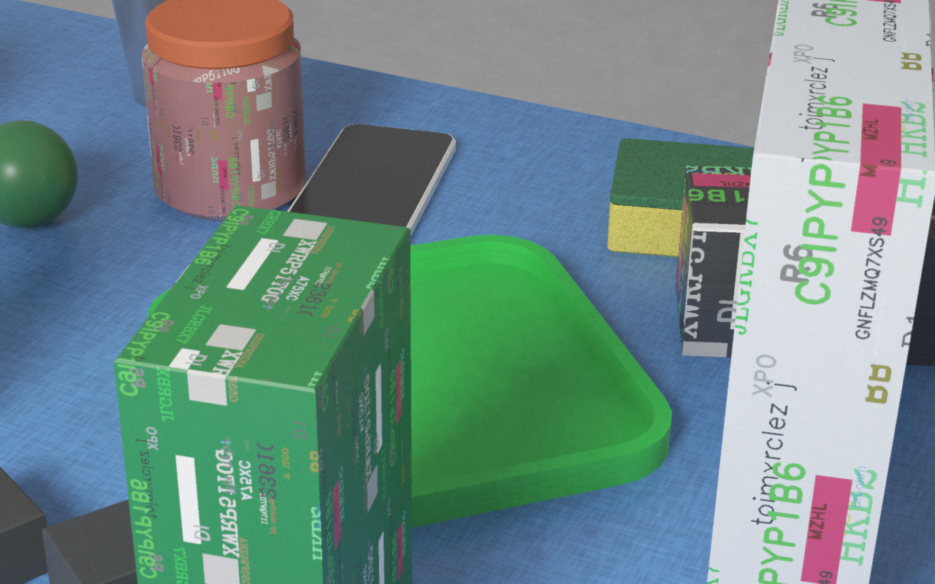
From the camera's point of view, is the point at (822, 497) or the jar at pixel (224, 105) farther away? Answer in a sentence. Comparing the point at (822, 497) and the jar at pixel (224, 105), the more distant object is the jar at pixel (224, 105).
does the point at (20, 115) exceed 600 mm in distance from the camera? Yes.
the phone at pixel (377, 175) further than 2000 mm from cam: No.
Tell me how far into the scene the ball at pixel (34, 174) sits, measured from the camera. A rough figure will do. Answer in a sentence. The depth at the ball at pixel (34, 174) is 888 mm.
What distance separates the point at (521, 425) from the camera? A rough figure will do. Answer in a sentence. Along the camera's viewing axis, the point at (521, 425) is 766 mm out.
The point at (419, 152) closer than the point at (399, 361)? No.
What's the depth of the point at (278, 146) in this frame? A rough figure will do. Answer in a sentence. Looking through the camera, the point at (278, 146) is about 917 mm away.
